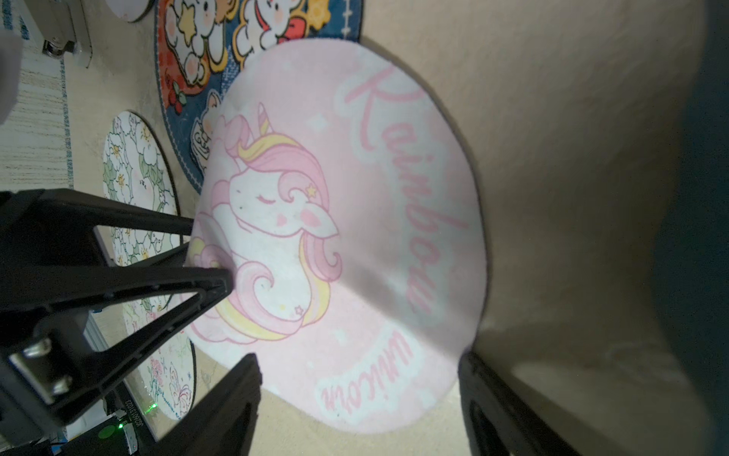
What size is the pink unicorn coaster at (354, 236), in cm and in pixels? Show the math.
Physical size ≈ 17.5 cm
Opposite edges: (307, 413), (382, 57)
Size in the image = √((382 − 307)² + (413 − 57)²) = 364 px
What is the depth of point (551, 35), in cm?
7.4
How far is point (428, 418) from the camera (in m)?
0.112
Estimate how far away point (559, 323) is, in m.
0.083
